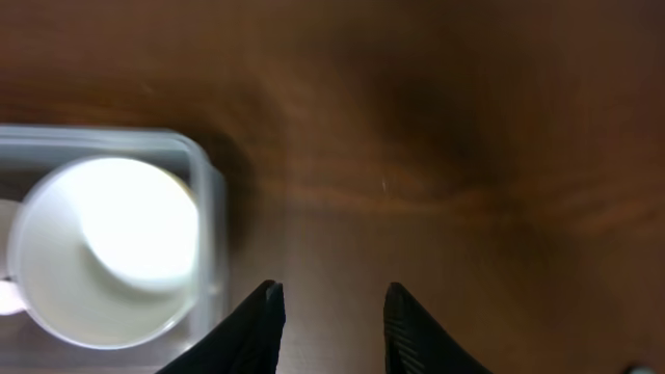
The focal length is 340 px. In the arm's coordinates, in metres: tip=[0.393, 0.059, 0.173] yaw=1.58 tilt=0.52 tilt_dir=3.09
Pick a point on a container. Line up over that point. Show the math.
Container: pixel (37, 149)
Spot straight below the gripper: (321, 248)
Error right in the image ≈ -0.234 m
Error up in the image ≈ 0.078 m
Image right, in the arm's axes = (cos(yaw), sin(yaw)) = (cos(1.58), sin(1.58)) = (-0.009, 1.000)
Image up, in the arm's axes = (-sin(yaw), cos(yaw)) = (-1.000, -0.009)
Move = error right × image right + error up × image up = -0.234 × (-0.009, 1.000) + 0.078 × (-1.000, -0.009) = (-0.076, -0.235) m
New position = tip + move = (0.393, 0.059) + (-0.076, -0.235) = (0.317, -0.176) m
Length of the move = √((-0.076)² + (-0.235)²) = 0.247 m
Lined up to begin with (within 0.02 m)? 0.247 ≥ 0.02, so no
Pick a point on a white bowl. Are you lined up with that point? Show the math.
White bowl: pixel (96, 306)
Spot straight below the gripper: (321, 248)
Error right in the image ≈ -0.158 m
Error up in the image ≈ -0.039 m
Image right, in the arm's axes = (cos(yaw), sin(yaw)) = (cos(1.58), sin(1.58)) = (-0.009, 1.000)
Image up, in the arm's axes = (-sin(yaw), cos(yaw)) = (-1.000, -0.009)
Move = error right × image right + error up × image up = -0.158 × (-0.009, 1.000) + (-0.039) × (-1.000, -0.009) = (0.040, -0.158) m
New position = tip + move = (0.393, 0.059) + (0.040, -0.158) = (0.433, -0.099) m
Length of the move = √(0.040² + (-0.158)²) = 0.163 m
Lined up (within 0.02 m)? 0.163 ≥ 0.02, so no
